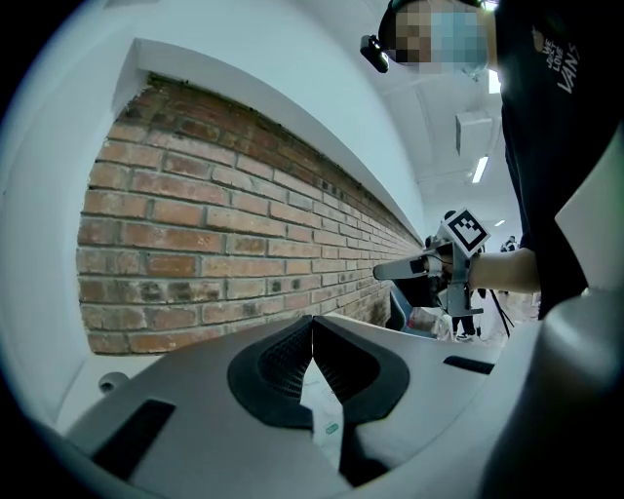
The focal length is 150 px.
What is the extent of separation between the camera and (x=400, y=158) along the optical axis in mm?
1450

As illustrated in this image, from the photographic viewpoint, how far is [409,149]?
2.42 meters

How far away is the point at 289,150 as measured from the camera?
19.22 inches

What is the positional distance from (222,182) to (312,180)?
353 millimetres

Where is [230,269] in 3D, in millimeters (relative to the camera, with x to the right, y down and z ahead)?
(-212, 58, 346)

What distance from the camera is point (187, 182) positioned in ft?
0.88

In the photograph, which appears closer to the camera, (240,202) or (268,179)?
(240,202)

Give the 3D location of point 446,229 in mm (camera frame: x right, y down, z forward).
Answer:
(201, -26, 177)

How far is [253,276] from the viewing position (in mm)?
391

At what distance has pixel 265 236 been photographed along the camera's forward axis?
1.392 feet

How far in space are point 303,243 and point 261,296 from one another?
0.24m

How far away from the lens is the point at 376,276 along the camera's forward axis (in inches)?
9.34

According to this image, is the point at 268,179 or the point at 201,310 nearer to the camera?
the point at 201,310

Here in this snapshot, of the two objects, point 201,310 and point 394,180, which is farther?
point 394,180

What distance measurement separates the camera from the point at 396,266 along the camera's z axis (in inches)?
8.49

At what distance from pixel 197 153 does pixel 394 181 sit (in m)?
1.26

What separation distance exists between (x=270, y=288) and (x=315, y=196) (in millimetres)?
397
